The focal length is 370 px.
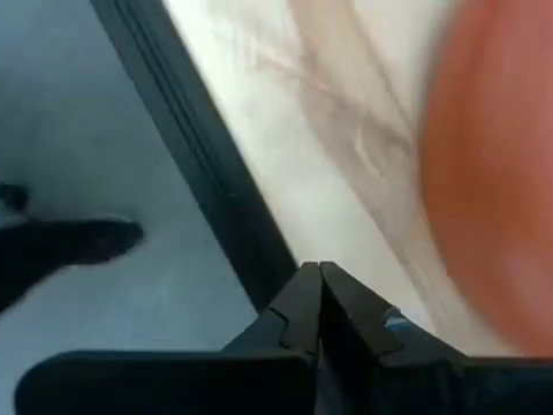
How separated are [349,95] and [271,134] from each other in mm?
30

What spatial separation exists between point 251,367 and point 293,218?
0.095 m

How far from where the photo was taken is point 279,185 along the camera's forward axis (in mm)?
128

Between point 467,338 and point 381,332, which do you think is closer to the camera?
point 381,332

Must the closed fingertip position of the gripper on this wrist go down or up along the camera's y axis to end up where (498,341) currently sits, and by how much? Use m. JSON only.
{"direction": "down", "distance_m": 0.032}

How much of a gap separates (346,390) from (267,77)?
0.097 metres

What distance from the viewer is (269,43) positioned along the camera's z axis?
0.408ft

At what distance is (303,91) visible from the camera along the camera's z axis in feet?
0.417

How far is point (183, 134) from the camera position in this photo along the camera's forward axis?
12.6 cm

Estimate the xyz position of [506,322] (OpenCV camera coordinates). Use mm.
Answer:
(86, 43, 138)

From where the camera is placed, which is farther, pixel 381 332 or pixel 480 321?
pixel 480 321

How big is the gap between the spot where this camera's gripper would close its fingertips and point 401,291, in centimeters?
4.3

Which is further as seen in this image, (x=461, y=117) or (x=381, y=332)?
(x=461, y=117)

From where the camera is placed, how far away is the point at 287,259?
13.0cm

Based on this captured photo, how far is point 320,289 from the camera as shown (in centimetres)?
8.5

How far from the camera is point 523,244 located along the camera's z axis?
133 mm

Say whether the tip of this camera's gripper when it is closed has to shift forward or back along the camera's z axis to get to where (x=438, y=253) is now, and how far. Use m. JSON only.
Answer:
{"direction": "forward", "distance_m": 0.026}

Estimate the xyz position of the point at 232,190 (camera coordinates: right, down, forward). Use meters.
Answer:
(-0.015, -0.006, 0.127)

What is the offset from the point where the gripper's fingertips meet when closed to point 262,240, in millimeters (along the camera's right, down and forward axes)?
(-17, -8, 20)

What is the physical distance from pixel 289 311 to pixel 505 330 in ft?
0.361

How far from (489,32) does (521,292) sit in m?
0.093

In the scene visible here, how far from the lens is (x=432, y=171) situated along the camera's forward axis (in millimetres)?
132

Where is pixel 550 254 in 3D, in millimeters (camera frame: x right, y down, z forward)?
(100, 17, 133)

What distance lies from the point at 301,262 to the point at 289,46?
0.073m

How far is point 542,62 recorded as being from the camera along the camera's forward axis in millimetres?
126
